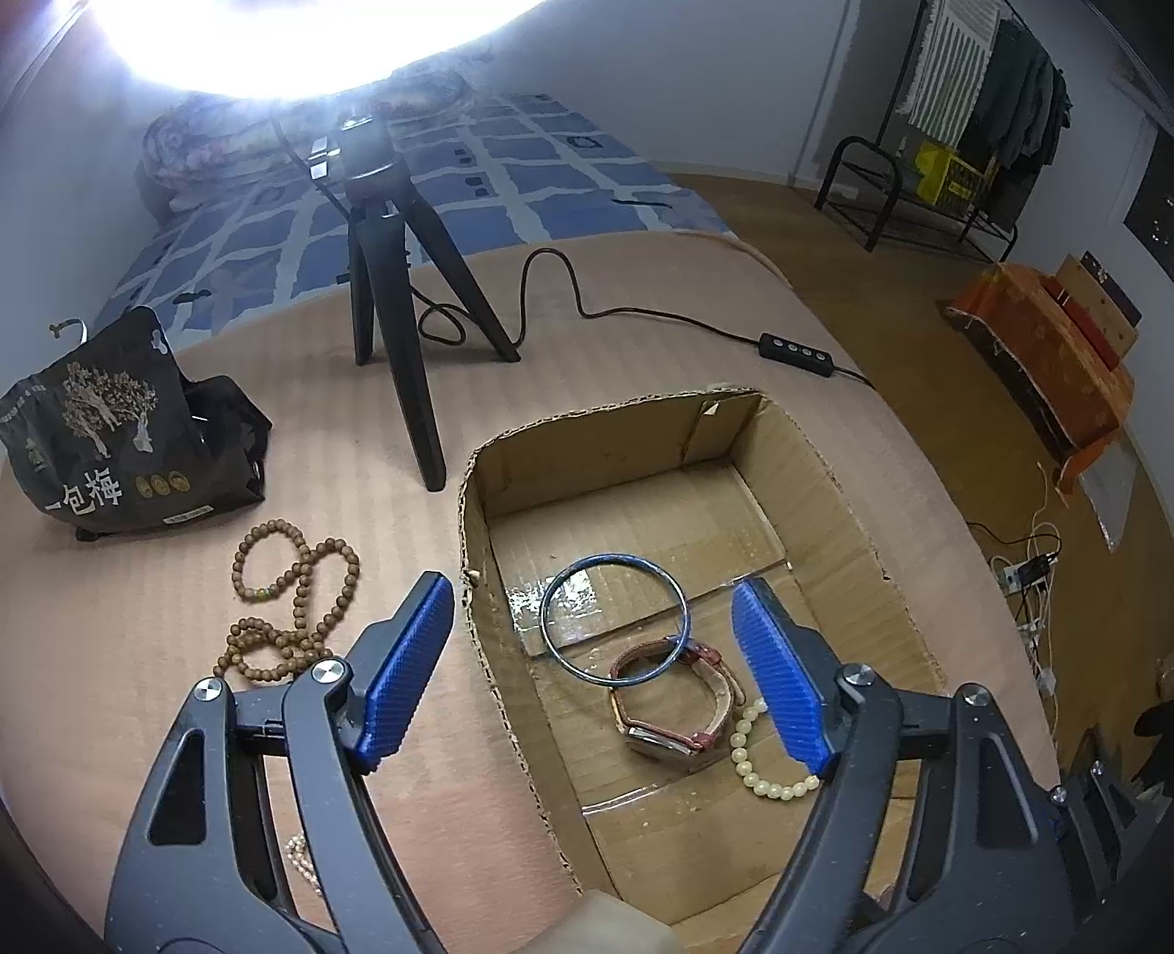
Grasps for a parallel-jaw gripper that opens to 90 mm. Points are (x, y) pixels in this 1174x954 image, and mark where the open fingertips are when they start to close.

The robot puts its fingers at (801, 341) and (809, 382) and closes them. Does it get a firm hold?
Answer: Yes

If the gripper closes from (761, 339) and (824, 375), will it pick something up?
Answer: No

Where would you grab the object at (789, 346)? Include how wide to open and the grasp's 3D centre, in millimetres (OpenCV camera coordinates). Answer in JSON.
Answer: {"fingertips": [[790, 335], [796, 382]], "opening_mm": 63, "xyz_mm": [175, -91, 353]}

